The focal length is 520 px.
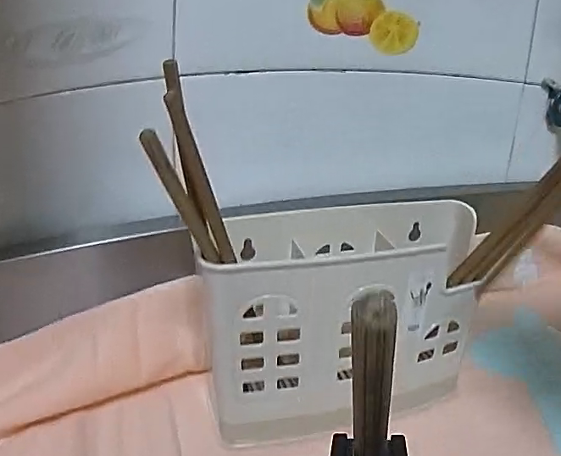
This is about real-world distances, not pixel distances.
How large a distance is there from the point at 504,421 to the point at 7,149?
422 mm

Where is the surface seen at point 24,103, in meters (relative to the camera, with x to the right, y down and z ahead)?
(-0.182, -0.093, 0.334)

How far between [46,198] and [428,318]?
28.8 cm

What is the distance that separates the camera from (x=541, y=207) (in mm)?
270

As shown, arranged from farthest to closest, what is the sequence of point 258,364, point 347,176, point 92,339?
point 347,176 → point 92,339 → point 258,364

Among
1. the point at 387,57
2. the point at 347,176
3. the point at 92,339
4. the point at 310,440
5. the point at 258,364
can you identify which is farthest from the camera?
the point at 347,176

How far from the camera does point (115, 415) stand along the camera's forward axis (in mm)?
355

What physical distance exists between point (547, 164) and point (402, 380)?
1.058ft

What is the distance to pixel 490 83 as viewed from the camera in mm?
452

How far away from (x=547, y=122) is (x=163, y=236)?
397 millimetres

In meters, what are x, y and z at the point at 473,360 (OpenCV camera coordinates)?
(0.166, 0.113, 0.420)

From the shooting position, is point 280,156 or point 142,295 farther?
point 280,156

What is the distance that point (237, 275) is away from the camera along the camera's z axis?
0.279 metres

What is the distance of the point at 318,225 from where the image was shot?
13.74 inches

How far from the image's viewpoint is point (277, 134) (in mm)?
411

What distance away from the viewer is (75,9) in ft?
1.051

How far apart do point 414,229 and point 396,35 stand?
0.166m

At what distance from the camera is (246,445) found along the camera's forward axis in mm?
334

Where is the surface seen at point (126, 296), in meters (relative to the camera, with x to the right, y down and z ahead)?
(-0.118, 0.048, 0.385)

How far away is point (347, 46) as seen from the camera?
0.397 m

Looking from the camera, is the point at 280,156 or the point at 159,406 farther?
the point at 280,156

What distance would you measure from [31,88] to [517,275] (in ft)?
1.597

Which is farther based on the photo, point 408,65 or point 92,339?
point 408,65
